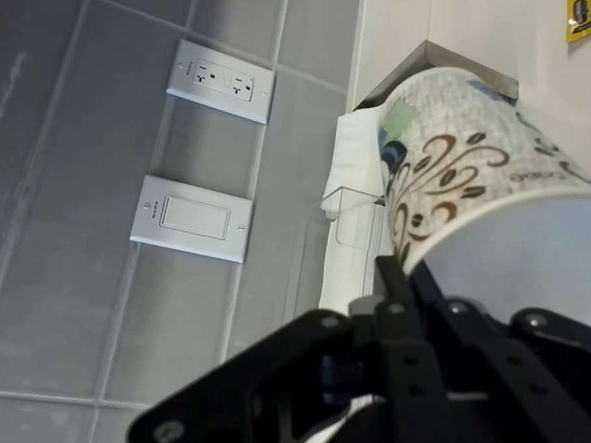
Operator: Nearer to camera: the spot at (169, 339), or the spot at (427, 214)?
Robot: the spot at (427, 214)
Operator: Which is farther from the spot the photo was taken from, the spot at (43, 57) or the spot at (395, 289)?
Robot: the spot at (43, 57)
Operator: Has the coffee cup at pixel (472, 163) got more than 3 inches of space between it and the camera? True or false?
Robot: true
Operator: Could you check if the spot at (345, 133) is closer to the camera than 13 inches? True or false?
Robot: false
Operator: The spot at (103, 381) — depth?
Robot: approx. 17.9 inches
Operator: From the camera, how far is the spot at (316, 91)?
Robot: approx. 24.7 inches
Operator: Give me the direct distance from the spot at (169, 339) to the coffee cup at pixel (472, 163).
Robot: approx. 15.6 inches
